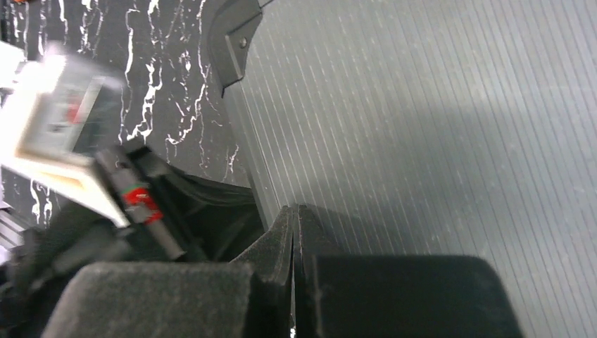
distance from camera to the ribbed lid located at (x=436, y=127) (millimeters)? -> 119 millimeters
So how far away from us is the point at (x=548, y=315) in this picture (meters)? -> 0.110 meters
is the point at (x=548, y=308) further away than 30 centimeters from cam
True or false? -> false
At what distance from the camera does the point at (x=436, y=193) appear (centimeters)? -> 12.3 centimeters
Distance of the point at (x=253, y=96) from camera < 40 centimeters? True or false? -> true
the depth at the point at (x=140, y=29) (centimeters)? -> 33.3 centimeters
